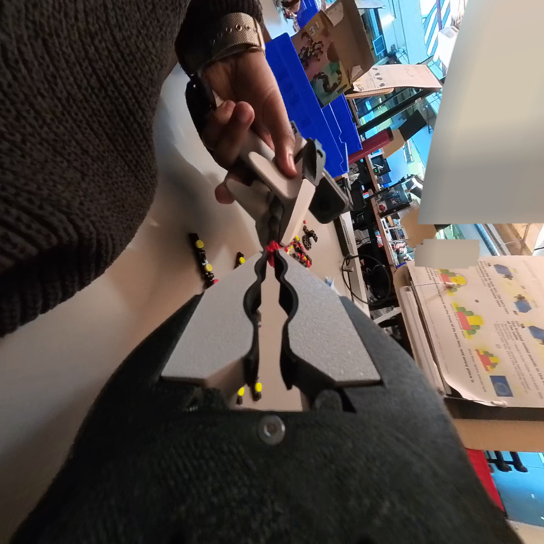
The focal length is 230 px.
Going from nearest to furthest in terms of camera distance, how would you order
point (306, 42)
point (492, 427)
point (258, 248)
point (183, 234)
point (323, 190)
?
1. point (183, 234)
2. point (323, 190)
3. point (258, 248)
4. point (492, 427)
5. point (306, 42)

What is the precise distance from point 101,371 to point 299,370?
0.130 m

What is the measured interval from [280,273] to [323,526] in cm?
9.2

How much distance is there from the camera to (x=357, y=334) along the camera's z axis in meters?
0.077

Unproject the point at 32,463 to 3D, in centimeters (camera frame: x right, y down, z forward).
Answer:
(-10.9, 8.8, 10.4)

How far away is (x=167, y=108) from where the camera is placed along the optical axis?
0.801ft

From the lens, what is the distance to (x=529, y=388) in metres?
0.368

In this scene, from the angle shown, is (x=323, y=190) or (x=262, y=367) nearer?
(x=262, y=367)

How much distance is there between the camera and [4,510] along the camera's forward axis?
9.5 cm

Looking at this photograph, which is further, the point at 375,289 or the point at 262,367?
the point at 375,289

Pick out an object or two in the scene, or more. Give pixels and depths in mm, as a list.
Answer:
- instruction sheet (471, 323): 428 mm
- dark knitted sleeve (73, 147): 85 mm
- lego box (326, 59): 475 mm

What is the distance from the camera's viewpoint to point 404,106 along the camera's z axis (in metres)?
1.411

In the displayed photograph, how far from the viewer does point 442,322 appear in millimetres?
437

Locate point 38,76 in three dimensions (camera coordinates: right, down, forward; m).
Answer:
(-0.075, -0.062, 0.073)

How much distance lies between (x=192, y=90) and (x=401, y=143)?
3001mm

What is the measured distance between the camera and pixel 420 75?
109.5 centimetres

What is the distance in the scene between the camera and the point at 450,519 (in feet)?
0.127

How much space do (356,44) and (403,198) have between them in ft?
6.301
